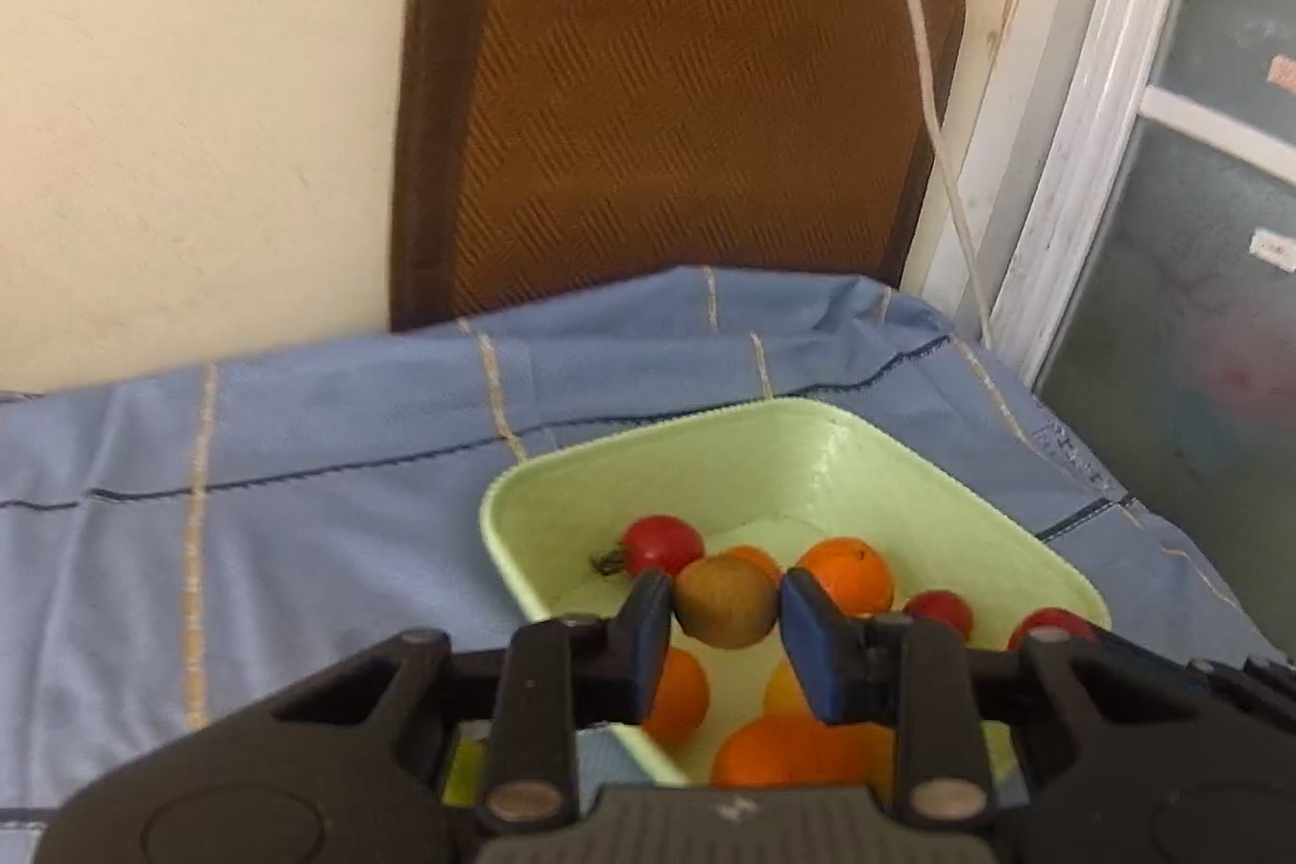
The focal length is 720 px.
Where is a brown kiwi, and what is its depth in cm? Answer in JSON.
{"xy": [725, 606], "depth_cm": 13.9}
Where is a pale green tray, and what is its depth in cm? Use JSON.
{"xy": [924, 513], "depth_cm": 28.4}
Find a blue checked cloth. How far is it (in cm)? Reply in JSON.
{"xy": [239, 510], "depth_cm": 24.8}
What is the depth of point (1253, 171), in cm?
35.8
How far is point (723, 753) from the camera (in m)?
0.156
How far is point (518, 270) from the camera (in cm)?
38.5
